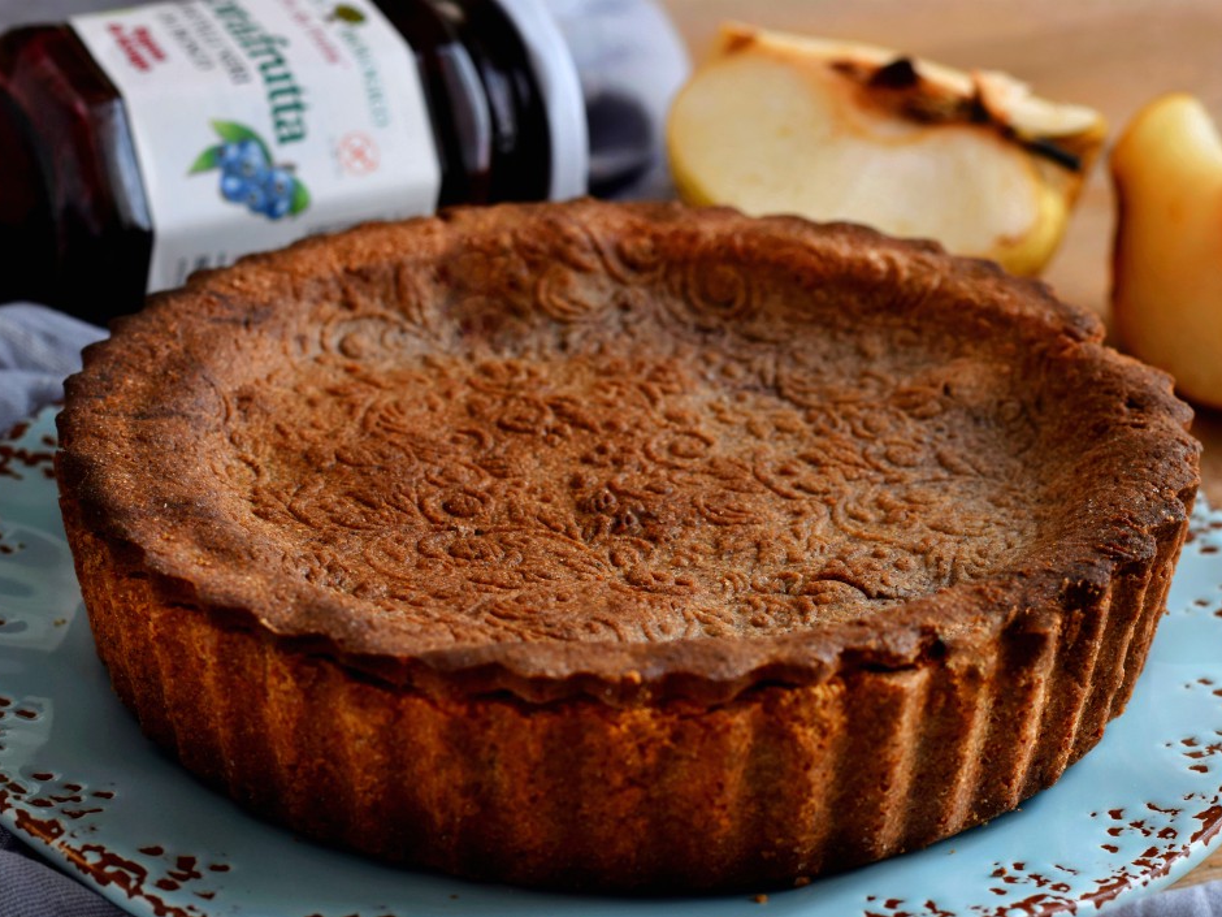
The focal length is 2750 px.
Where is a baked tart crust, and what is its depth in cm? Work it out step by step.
Location: (620, 537)
Edge pixels: (66, 522), (1174, 553)
Size in pixels = sqrt((1174 - 66)^2 + (553 - 522)^2) = 1108 px
Real size ≈ 20.7 cm
Distance = focal length * real size / size in pixels = 2750 * 20.7 / 1108 = 51.4 cm
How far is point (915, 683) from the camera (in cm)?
46.8
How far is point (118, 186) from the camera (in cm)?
61.6
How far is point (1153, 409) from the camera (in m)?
0.538
